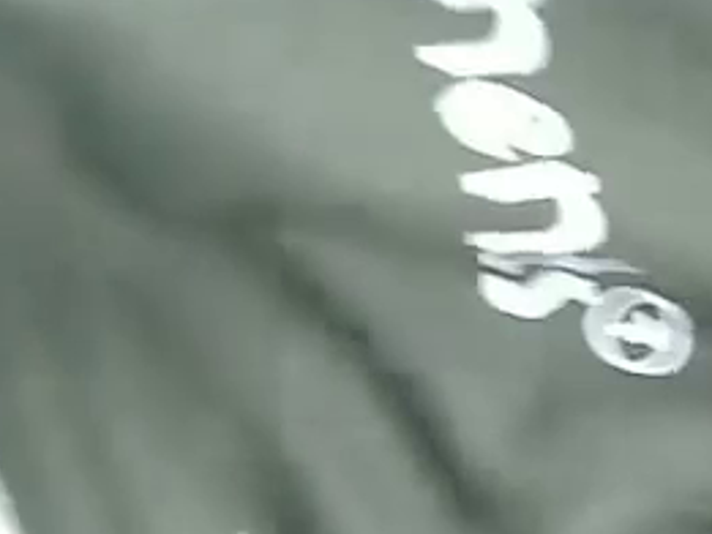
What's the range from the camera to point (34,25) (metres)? about 0.173 m
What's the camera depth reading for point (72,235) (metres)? about 0.181 m
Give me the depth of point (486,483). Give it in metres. about 0.176 m
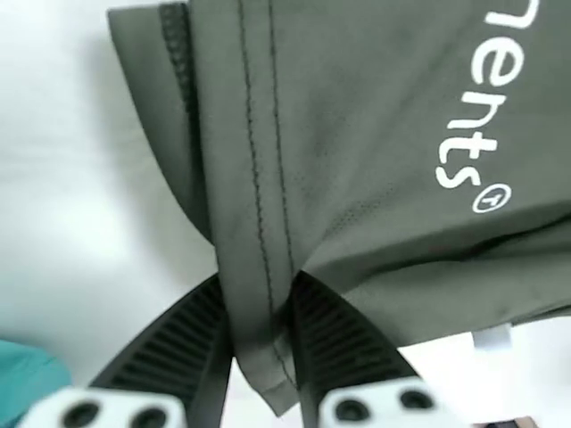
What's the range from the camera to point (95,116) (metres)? about 0.124 m
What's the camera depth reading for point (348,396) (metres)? about 0.074 m
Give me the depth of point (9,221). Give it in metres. about 0.140 m
